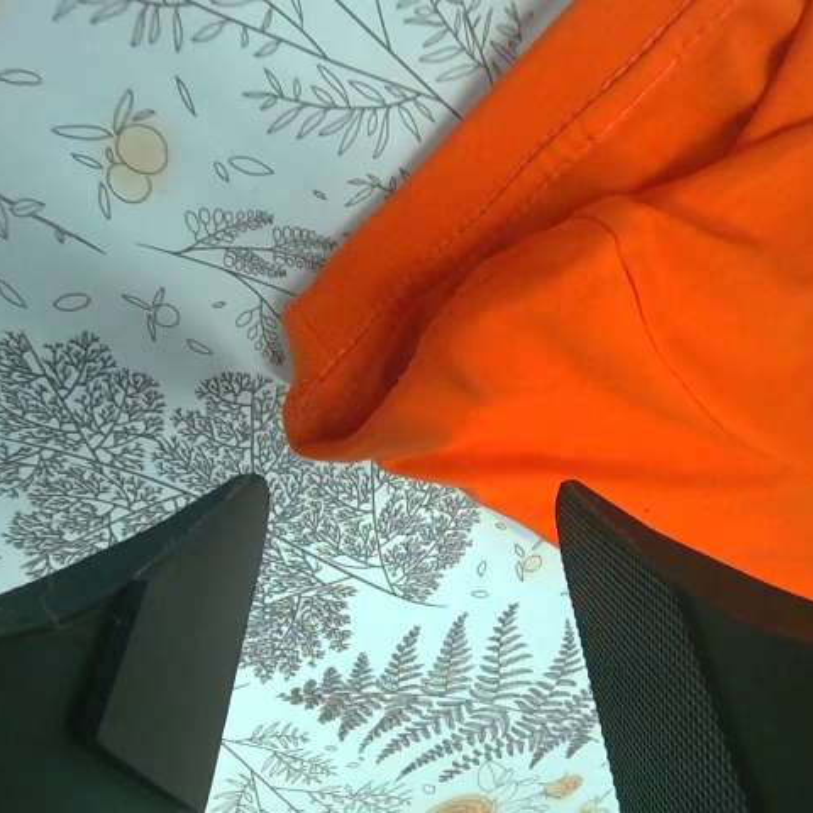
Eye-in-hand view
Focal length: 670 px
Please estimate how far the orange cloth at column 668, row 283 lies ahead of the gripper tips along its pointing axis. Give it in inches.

For the fingertips to be even with the orange cloth at column 668, row 283, the arm must advance 1.9in.

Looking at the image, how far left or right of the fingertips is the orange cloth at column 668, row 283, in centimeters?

Taken left-right from the claw, the orange cloth at column 668, row 283 is located 6.5cm right.

